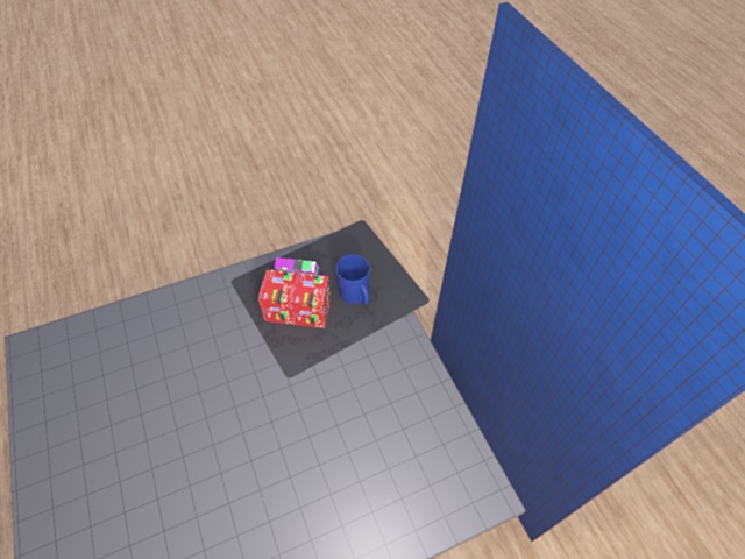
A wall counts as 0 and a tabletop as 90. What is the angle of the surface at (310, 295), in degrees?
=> 90
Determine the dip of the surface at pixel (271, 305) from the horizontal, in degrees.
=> 89
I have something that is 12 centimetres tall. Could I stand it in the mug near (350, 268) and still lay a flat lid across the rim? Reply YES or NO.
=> NO
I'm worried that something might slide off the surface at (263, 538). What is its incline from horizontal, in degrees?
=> 0
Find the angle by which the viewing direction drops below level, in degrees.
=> 54
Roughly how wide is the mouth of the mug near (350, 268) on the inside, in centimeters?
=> 7
